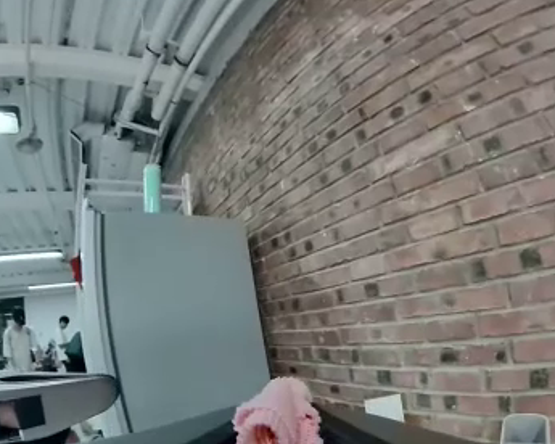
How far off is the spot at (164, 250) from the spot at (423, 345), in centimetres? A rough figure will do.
About 74 centimetres
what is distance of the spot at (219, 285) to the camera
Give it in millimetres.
About 765 millimetres
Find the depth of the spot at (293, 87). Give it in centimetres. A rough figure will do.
About 89 centimetres
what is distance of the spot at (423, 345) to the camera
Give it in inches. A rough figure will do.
About 18 inches
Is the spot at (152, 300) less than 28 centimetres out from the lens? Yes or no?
No
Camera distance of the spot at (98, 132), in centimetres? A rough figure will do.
About 167 centimetres
